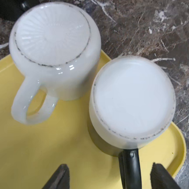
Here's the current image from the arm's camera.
The ribbed white mug @ (53, 49): how wide? Answer in inches.

3.1 inches

If I'm looking through this camera, how far away is the upside-down two-tone mug @ (131, 98)? Answer in inches.

It's roughly 4.5 inches from the lens.

From where this photo was taken, how far away is the black handle @ (130, 176)? Answer in inches.

Roughly 5.2 inches from the viewpoint.

